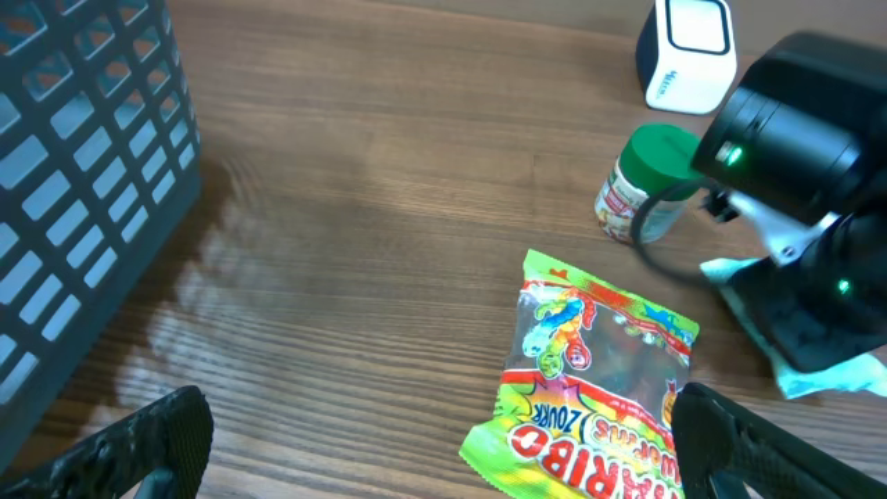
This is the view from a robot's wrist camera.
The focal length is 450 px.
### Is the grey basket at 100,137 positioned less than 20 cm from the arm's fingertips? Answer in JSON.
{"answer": false}

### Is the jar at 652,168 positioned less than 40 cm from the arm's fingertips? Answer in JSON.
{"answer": true}

